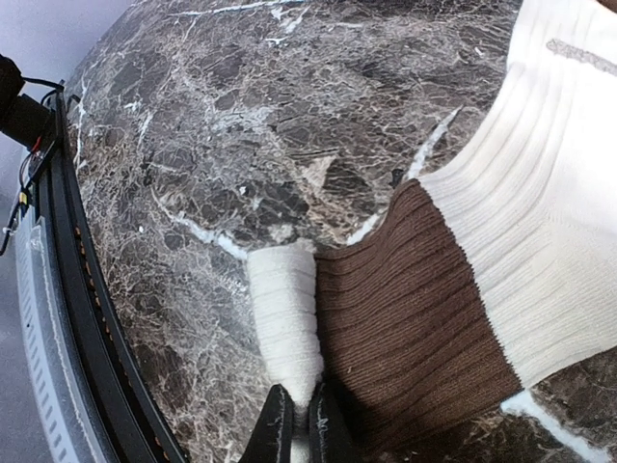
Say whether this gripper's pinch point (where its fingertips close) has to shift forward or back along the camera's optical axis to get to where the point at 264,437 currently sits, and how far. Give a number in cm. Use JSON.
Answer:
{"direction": "back", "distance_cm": 2.8}

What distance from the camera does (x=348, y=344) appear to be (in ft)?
0.314

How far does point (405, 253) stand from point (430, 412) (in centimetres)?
5.0

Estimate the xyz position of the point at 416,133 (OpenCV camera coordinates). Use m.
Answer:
(0.045, -0.038, 0.118)

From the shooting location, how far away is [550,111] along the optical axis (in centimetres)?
9.1

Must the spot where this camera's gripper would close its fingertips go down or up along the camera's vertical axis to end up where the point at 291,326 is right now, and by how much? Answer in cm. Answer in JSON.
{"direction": "up", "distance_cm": 2.3}

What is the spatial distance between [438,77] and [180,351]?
162mm

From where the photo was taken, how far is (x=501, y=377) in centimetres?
7.5

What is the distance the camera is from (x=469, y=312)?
0.086 m

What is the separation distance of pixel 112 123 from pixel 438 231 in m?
0.275

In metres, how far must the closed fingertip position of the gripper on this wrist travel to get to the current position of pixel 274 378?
0.011

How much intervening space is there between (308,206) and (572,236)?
9.5 cm

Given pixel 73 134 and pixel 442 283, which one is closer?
pixel 442 283

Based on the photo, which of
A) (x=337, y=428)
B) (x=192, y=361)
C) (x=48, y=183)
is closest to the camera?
(x=337, y=428)

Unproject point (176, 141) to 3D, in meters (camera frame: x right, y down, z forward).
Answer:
(-0.075, -0.055, 0.187)

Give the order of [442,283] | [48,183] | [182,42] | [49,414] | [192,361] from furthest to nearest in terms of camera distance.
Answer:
[48,183]
[182,42]
[49,414]
[192,361]
[442,283]

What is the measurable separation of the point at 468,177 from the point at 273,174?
0.080 m

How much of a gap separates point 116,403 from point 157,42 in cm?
31.9

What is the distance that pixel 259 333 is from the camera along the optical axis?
0.332ft

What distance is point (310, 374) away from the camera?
0.090 metres

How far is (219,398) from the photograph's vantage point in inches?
4.57

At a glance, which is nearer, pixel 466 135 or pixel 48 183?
pixel 466 135

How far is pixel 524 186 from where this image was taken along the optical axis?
0.293ft

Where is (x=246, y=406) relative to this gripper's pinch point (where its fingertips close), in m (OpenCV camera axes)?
(-0.020, 0.013, 0.017)

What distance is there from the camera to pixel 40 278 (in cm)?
21.5

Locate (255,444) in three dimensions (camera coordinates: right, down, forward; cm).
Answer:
(-1.0, 4.7, 6.3)
